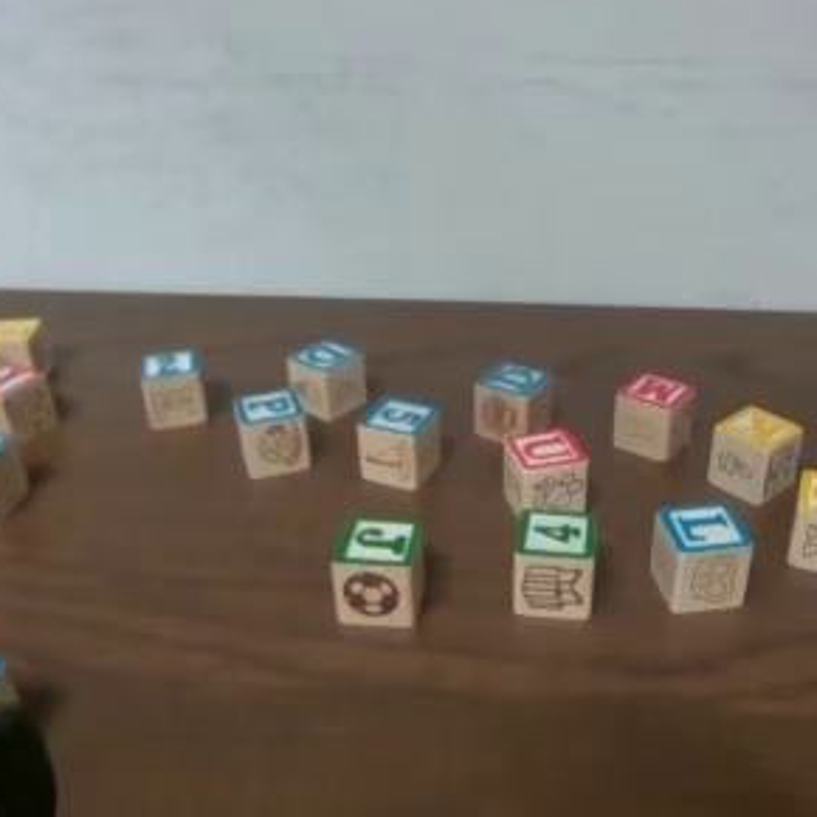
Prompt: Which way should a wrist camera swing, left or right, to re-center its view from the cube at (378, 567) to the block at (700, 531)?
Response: right

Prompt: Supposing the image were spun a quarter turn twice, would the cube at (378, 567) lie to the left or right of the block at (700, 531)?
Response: right

